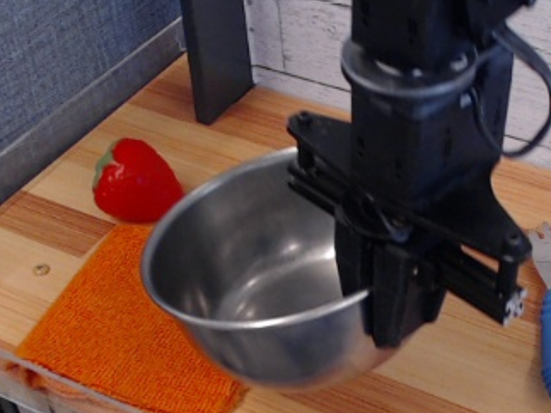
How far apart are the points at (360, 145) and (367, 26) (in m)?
0.043
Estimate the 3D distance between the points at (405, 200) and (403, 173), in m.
0.010
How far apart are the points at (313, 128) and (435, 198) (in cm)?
5.4
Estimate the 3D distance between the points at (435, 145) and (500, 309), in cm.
5.5
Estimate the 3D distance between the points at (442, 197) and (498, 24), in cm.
5.8
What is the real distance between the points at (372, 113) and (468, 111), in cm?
2.9
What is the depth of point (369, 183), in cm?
33.0
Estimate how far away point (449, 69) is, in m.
0.296
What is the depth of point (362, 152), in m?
0.325
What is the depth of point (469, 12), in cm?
27.6
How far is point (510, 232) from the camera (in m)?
0.316
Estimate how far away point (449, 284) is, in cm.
33.8
